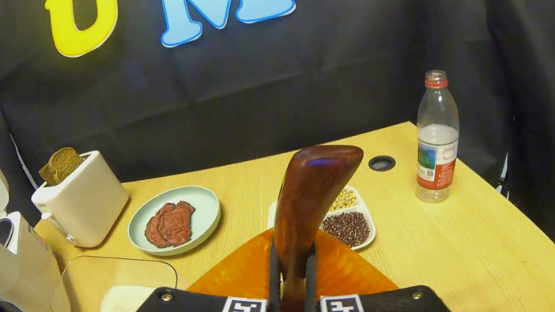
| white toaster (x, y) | (82, 198) |
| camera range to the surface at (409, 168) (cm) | 44.1 |
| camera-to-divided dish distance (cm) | 35.8 |
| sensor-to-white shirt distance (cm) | can't see any white shirt |
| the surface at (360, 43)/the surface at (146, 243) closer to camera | surface at (146, 243) |
